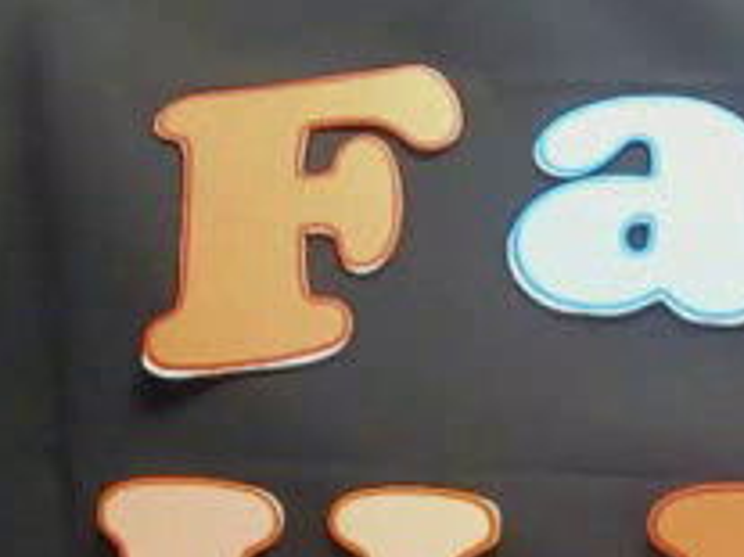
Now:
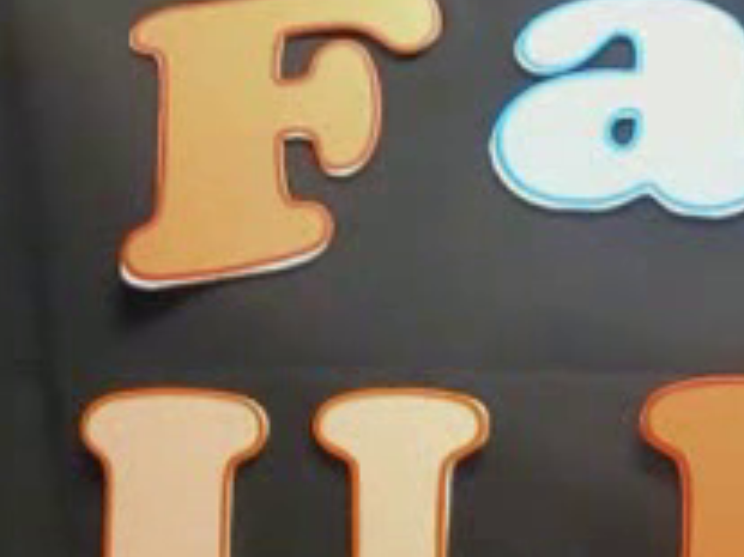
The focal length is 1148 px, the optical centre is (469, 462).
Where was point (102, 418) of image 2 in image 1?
[119, 504]
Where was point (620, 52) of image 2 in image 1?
[636, 156]
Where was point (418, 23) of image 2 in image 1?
[440, 121]
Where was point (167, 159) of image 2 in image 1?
[190, 249]
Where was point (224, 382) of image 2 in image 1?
[241, 474]
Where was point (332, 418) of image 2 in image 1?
[347, 514]
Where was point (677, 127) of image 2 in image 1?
[690, 233]
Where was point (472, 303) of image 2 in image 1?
[486, 403]
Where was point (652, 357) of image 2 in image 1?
[660, 461]
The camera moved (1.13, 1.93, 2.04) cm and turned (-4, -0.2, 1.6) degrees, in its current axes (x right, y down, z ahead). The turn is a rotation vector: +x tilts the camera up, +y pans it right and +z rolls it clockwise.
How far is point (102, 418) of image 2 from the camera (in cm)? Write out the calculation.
Match in image 1: (119, 504)
Lens distortion: too large to triangulate
Depth by eye ≈ 81.6 cm
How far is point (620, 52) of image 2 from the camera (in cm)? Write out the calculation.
Match in image 1: (636, 156)
Lens distortion: too large to triangulate
Depth by eye ≈ 79.6 cm
